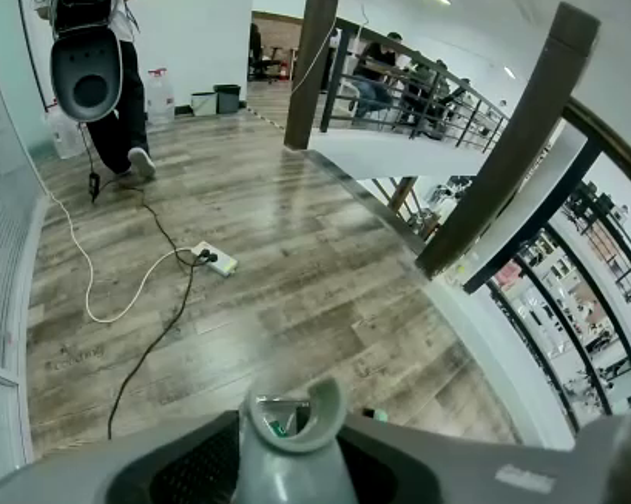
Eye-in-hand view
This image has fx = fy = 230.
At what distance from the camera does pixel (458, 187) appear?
Approx. 820.1 centimetres.
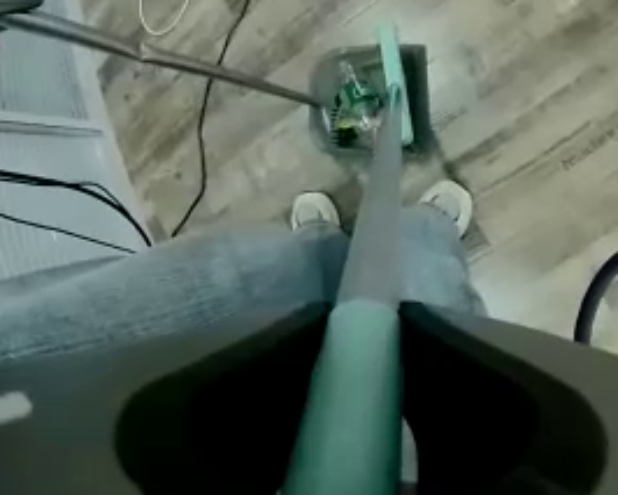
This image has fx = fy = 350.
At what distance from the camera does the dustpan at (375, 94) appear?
Approx. 70.7 centimetres.
